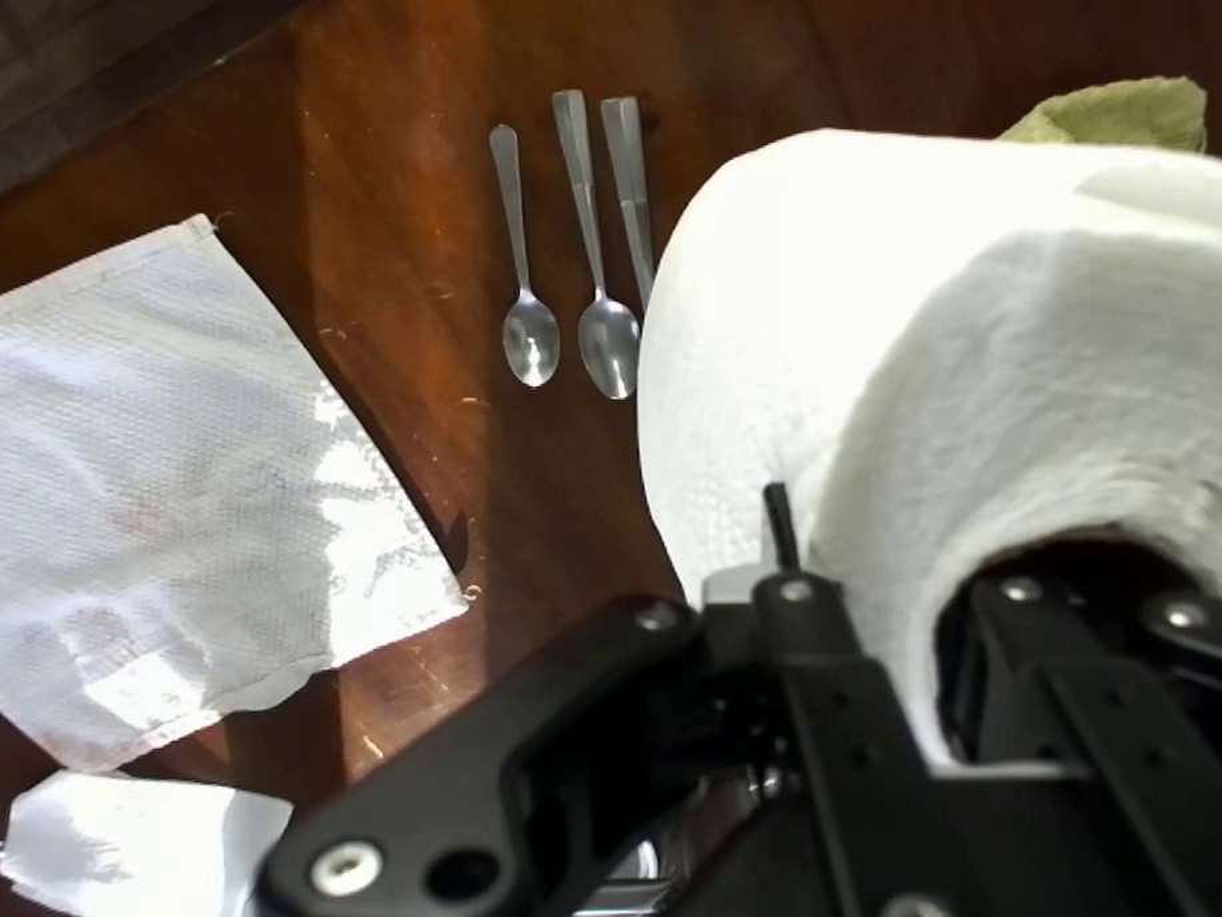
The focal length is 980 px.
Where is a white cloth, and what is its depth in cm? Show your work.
Position in the image: (127, 491)
Edge pixels: (8, 293), (221, 719)
Size in the image = √((221 − 8)² + (719 − 293)²) = 476 px
Real size ≈ 27.9 cm
Distance from the camera = focal length × real size / size in the image = 980 × 27.9 / 476 = 57.4 cm
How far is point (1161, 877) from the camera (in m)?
0.07
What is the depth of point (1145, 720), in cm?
9.4
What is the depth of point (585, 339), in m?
0.53
